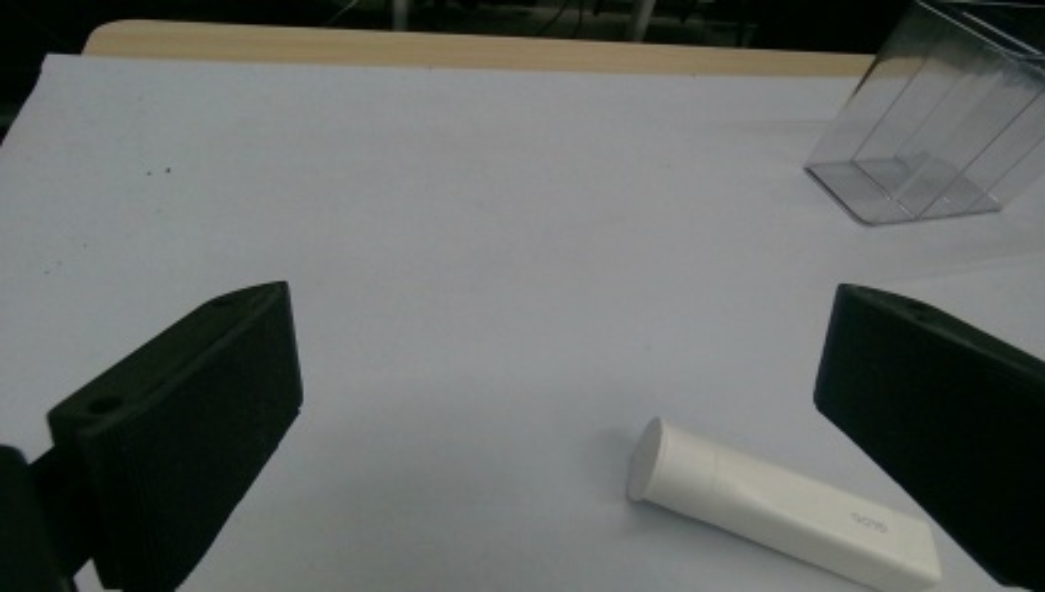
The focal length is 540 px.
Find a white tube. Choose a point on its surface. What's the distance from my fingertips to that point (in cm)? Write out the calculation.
Where the fingertips would meet: at (570, 305), depth ≈ 11.2 cm
White tube: at (821, 524), depth ≈ 16.1 cm
Forward = object depth - fingertip depth = 16.1 - 11.2 = 4.9 cm
Right of the fingertips ≈ 8.1 cm
Down from the fingertips ≈ 6.7 cm
Straight-line distance = sqrt(forward^2 + right^2 + down^2) = sqrt(4.9^2 + 8.1^2 + 6.7^2) = 11.6 cm
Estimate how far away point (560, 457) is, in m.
0.181
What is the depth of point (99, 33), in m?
0.338
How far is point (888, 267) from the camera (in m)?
0.285
